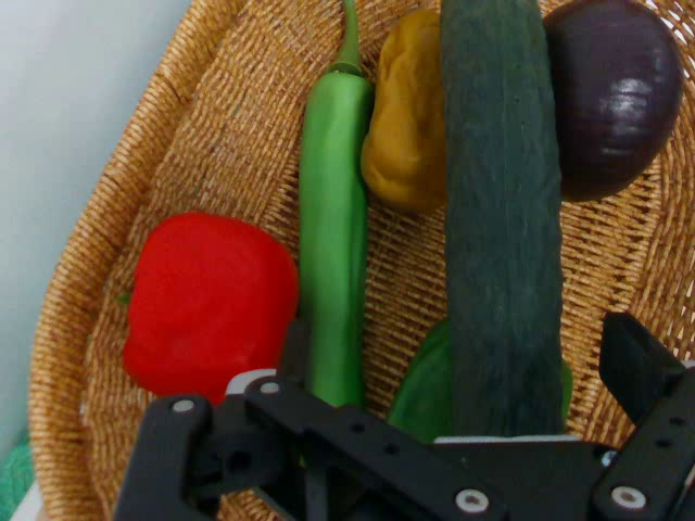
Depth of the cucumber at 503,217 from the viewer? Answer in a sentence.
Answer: I'd estimate 21.4 cm.
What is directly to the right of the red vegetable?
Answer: A green chilli with its stem at the top is directly to the right of the red vegetable.
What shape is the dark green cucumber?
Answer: Long and roughly cylindrical
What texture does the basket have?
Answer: The basket has a woven, wicker-like texture.
